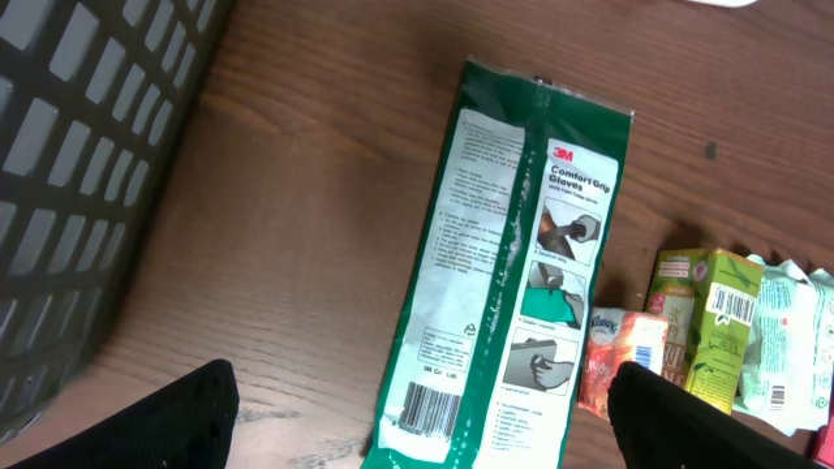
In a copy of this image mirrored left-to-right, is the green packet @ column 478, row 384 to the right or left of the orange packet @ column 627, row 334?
Right.
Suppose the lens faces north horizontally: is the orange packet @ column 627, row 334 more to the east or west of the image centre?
East.
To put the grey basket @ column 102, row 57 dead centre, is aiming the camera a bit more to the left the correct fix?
Yes.
